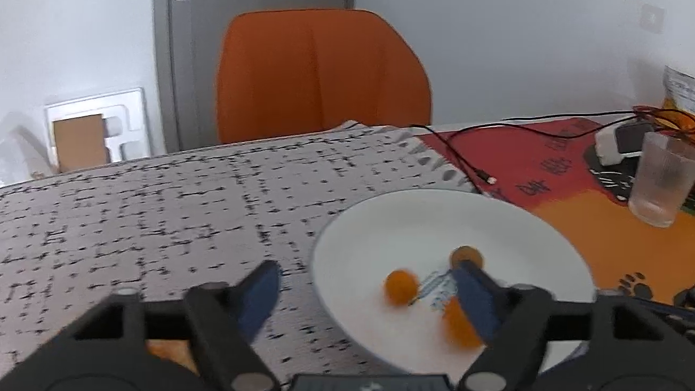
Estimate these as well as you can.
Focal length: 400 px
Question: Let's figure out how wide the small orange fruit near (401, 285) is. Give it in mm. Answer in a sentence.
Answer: The small orange fruit near (401, 285) is roughly 24 mm across.

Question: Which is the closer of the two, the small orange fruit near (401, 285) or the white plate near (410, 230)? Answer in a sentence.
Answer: Looking at the small orange fruit near (401, 285) and the white plate near (410, 230), the camera sits closer to the small orange fruit.

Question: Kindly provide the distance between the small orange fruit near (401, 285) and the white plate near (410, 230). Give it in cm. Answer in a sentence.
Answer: The real-world distance between the small orange fruit near (401, 285) and the white plate near (410, 230) is approximately 7.6 cm.

